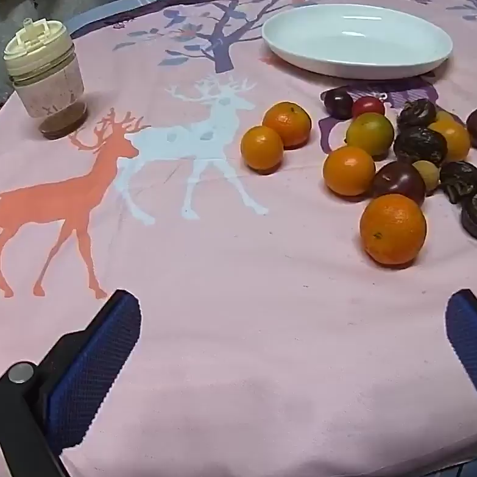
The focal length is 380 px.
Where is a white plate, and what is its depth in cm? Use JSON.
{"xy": [343, 41], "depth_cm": 49.2}
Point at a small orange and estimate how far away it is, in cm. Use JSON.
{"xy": [393, 222], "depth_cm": 21.1}
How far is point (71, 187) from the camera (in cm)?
29.5
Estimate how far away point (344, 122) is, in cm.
35.3
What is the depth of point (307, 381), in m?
0.17
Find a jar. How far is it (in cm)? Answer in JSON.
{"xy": [41, 60], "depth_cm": 29.7}
